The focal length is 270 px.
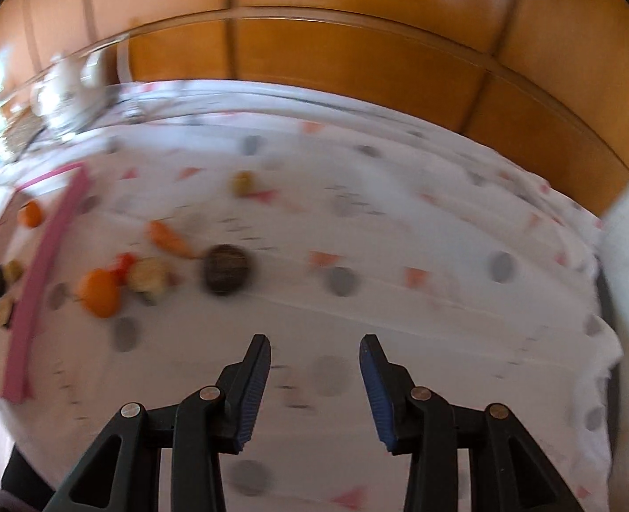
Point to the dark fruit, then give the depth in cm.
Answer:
(228, 268), 20.5 cm

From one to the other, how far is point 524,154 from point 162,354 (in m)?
0.554

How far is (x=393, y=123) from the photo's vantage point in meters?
0.360

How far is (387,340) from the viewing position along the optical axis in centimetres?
20.4

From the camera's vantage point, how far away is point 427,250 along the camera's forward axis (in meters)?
0.258

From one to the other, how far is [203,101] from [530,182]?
541 millimetres

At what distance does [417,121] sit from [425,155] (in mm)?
117

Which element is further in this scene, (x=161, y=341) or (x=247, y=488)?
(x=161, y=341)

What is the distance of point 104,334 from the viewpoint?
0.175m

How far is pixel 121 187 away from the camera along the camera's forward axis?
0.875 feet

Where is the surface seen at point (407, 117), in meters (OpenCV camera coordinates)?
(0.141, -0.215, 0.363)

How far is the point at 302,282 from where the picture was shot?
22.6 cm

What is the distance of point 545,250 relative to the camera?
0.885 ft

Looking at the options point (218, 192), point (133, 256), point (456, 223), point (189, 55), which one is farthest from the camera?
point (189, 55)

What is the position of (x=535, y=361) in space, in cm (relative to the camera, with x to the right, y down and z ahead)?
(22.8, 10.5, 19.4)

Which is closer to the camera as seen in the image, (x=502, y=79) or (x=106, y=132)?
(x=502, y=79)

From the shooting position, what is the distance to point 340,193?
290 mm

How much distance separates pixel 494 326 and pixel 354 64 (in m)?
0.386
